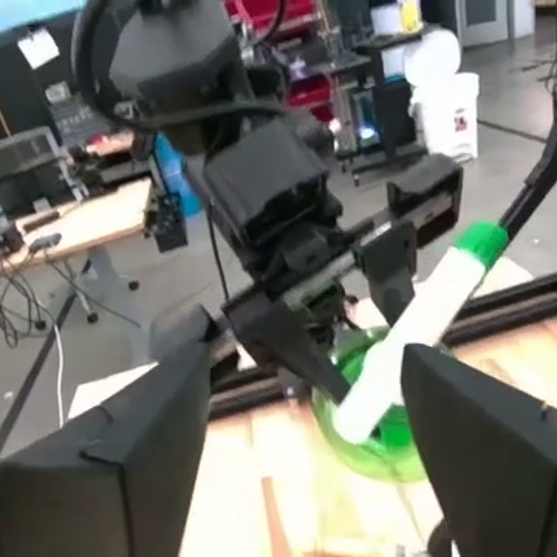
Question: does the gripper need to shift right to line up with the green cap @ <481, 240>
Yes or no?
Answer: yes

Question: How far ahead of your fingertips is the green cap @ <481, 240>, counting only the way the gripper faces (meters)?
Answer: approx. 0.073 meters

